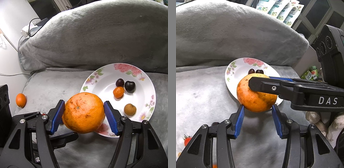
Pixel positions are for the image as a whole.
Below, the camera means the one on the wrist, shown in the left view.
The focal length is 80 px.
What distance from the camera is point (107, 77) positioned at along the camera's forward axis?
0.682 feet

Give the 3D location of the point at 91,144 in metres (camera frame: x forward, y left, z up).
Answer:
(0.144, -0.018, -0.141)

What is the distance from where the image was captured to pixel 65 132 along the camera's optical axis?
0.604ft

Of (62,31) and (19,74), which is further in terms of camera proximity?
(19,74)

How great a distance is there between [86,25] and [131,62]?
0.470 feet

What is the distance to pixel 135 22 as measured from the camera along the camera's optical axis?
0.090 meters

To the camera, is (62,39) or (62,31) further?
(62,39)

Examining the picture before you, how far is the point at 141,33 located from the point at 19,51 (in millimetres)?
558

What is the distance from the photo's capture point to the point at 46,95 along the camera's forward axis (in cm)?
29.0

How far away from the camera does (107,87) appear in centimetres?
20.3

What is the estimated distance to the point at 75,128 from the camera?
103 millimetres

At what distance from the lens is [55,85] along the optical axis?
0.300 metres

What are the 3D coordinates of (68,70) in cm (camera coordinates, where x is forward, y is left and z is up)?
(31.4, 6.0, 5.4)

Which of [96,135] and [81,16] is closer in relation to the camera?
[81,16]

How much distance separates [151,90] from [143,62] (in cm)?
7.9

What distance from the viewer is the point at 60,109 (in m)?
0.096

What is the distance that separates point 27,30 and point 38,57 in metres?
0.148
